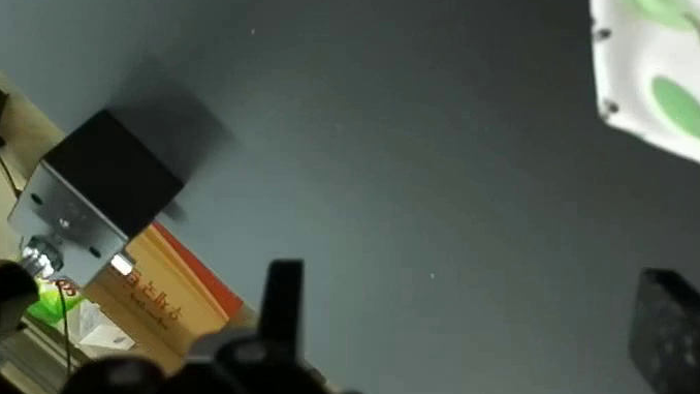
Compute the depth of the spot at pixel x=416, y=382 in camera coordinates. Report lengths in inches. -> 12.7 in
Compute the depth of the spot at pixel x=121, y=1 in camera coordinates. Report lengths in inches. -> 10.3 in
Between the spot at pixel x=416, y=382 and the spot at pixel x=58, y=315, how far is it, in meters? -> 1.484 m
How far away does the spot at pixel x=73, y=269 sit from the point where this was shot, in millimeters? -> 323 mm
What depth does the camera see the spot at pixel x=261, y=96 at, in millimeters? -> 258 mm
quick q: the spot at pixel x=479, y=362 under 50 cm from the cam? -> yes
